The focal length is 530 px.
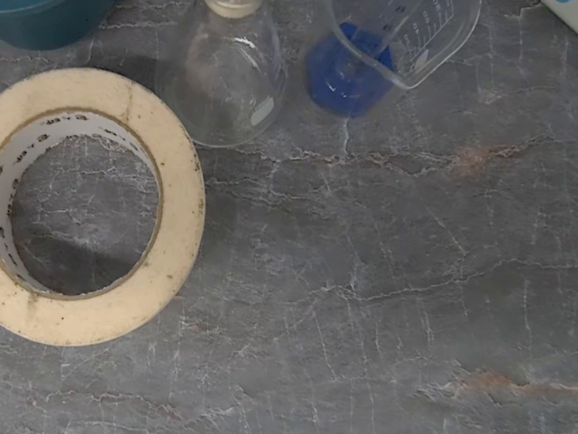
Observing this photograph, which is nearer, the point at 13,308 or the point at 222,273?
the point at 13,308

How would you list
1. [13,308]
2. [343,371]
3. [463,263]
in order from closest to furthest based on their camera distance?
[13,308] < [343,371] < [463,263]

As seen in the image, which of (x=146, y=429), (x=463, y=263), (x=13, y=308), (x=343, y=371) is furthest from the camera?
(x=463, y=263)

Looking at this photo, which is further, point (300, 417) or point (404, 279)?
point (404, 279)

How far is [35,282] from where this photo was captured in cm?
24.0

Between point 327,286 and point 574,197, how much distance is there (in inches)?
4.92

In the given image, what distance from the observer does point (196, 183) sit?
233mm

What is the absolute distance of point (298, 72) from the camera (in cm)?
28.8

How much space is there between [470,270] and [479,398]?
0.182ft

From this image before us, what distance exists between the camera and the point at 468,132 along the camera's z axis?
0.987ft

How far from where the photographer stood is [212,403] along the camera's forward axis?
25.3cm

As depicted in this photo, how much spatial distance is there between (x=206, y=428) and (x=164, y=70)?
0.545 ft

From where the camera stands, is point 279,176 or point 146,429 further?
point 279,176

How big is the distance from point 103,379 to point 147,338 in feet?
0.09

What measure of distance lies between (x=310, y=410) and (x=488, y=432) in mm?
80

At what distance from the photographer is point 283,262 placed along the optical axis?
271 mm

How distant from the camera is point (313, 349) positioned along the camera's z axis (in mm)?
267

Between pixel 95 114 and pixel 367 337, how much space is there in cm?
16.1

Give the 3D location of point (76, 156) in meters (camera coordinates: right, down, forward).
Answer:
(-0.109, -0.030, 0.258)

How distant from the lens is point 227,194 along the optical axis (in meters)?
0.27

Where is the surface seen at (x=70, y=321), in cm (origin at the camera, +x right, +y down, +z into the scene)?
(-9.2, 4.1, 21.1)

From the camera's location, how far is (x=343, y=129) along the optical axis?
0.29 m

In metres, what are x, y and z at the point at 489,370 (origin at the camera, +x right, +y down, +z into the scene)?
(0.088, 0.068, 0.283)
